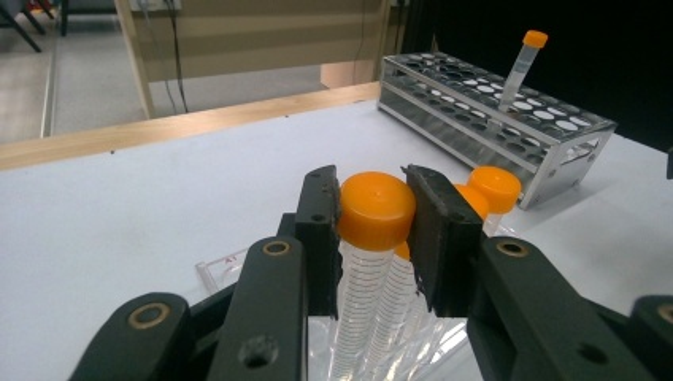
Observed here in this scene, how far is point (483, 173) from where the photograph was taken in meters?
0.145

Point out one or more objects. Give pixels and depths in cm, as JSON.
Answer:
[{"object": "orange-capped tube", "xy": [373, 238], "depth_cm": 9.6}]

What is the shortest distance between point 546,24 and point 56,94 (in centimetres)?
252.5

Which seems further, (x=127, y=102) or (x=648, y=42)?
(x=127, y=102)

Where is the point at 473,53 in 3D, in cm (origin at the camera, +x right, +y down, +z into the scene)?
(53.9, -53.9, 134.6)

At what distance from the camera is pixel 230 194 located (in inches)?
12.31

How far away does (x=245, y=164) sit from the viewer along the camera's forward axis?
35.3cm

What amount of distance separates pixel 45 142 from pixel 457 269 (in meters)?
0.487

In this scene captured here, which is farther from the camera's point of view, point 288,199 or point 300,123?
point 300,123

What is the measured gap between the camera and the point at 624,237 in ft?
1.010

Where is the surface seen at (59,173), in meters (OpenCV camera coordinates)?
(-0.256, -0.015, 0.315)

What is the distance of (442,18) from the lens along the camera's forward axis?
57.49 inches

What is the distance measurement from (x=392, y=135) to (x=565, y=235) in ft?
0.696

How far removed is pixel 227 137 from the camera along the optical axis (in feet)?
1.291

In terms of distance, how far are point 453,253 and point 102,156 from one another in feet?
1.234

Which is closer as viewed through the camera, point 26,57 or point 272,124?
point 272,124

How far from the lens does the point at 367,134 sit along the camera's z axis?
426 mm

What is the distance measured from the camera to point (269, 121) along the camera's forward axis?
1.417 ft
